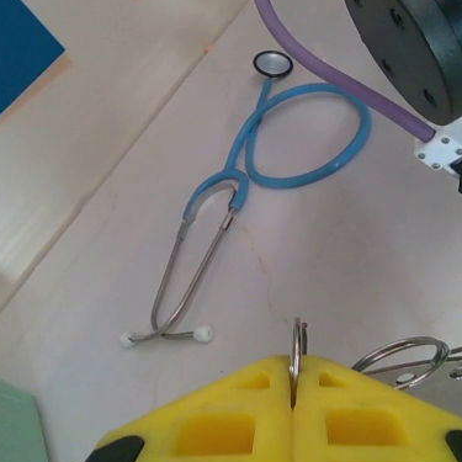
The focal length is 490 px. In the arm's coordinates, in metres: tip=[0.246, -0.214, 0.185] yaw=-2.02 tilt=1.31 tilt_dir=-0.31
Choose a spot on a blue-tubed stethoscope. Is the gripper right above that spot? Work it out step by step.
Blue-tubed stethoscope: pixel (364, 129)
Where the gripper would land: below the image
Offset right in the image: about -0.013 m
Offset up in the image: about 0.298 m
Image right, in the arm's axes = (cos(yaw), sin(yaw)) = (cos(-2.02), sin(-2.02)) = (-0.434, -0.901)
Image up, in the arm's axes = (-sin(yaw), cos(yaw)) = (0.901, -0.434)
Move = offset right * image right + offset up * image up = -0.013 * (-0.434, -0.901) + 0.298 * (0.901, -0.434) = (0.274, -0.118) m
Goal = tip + move = (0.246, -0.214) + (0.274, -0.118) = (0.520, -0.332) m
Length of the move = sqrt(0.274^2 + (-0.118)^2) = 0.298 m
Lined up (within 0.02 m)? 0.298 >= 0.02, so no
